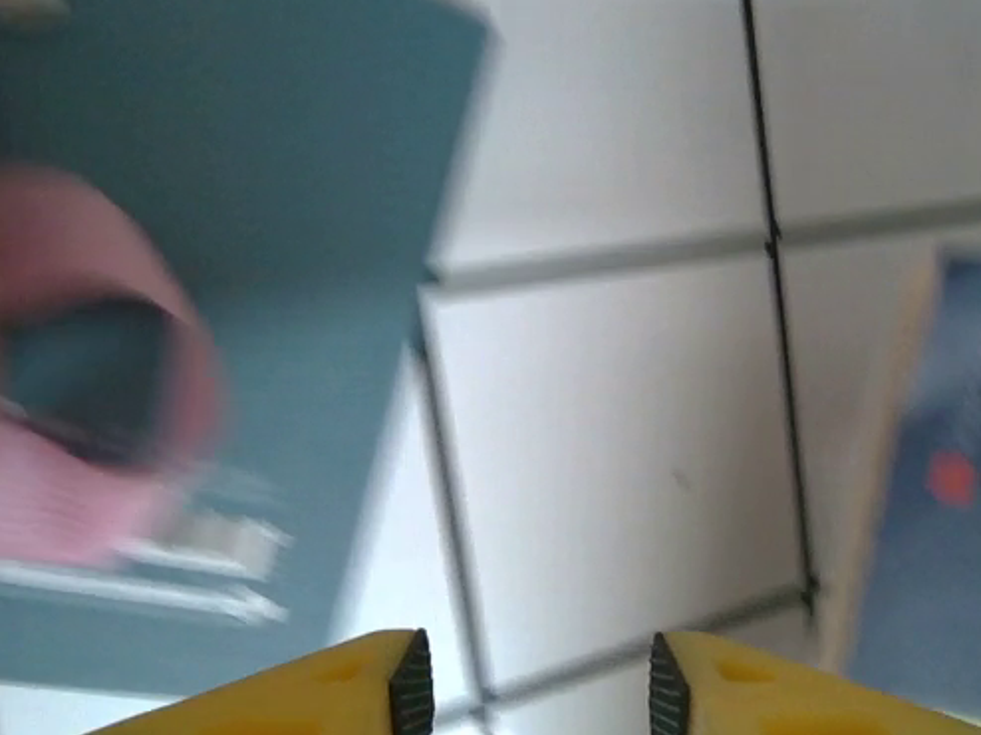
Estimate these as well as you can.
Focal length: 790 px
Which of the gripper's sides, left or right, faces the pink strap @ <84, 366> from the wrist camera's view?
Answer:
Left
If a pan meant to centre the teal book @ <195, 239> went the right way but far too far, which edge of the view would the teal book @ <195, 239> drift toward, left or right?
Answer:
Right
Which side of the gripper, left or right, faces toward the pink strap @ <84, 366> in the camera image?
Answer:
Left
